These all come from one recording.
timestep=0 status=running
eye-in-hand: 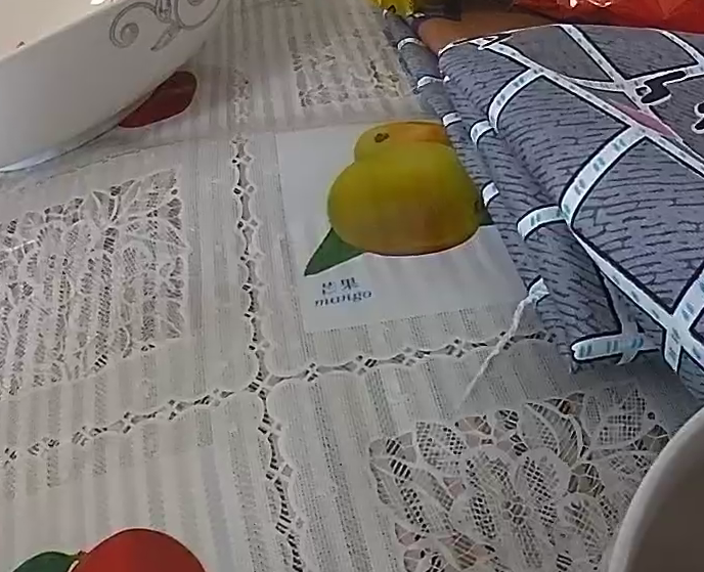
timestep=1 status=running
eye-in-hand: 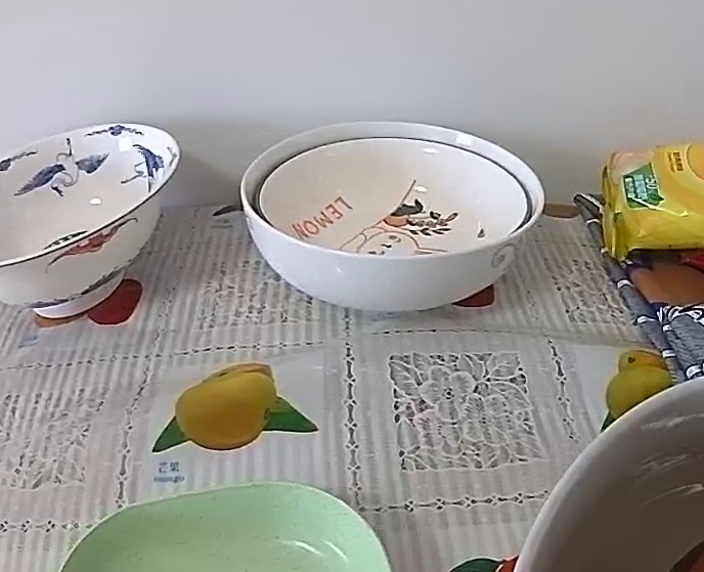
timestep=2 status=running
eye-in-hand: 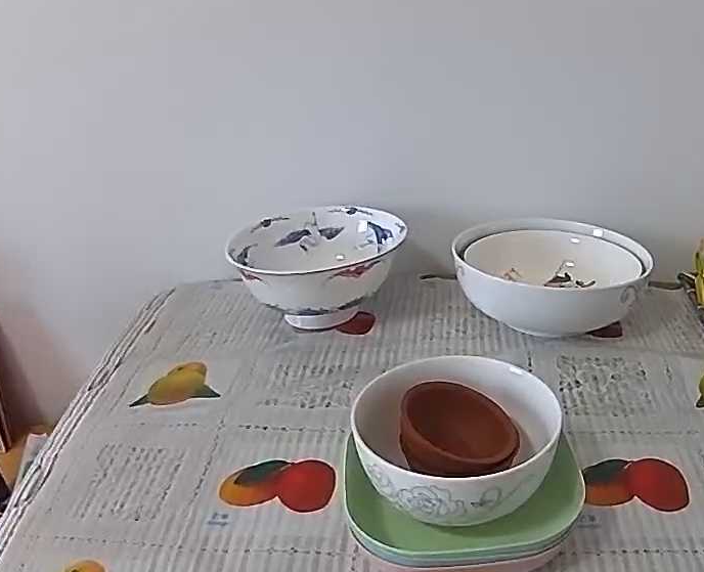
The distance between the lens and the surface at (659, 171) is 66.3 centimeters.
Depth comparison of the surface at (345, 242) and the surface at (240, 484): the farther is the surface at (345, 242).
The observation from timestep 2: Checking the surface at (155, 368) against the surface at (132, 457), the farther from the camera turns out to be the surface at (155, 368).
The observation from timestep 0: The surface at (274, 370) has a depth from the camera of 17.2 centimeters.
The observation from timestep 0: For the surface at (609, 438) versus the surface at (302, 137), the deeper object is the surface at (302, 137).
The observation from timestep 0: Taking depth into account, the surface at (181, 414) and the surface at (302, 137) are 11.6 centimeters apart.
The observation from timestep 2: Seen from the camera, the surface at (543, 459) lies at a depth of 31.6 centimeters.
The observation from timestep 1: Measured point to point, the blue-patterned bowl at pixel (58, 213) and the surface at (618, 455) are 47.3 centimeters apart.
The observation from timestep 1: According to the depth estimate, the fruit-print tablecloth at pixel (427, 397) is 34.4 centimeters from the camera.
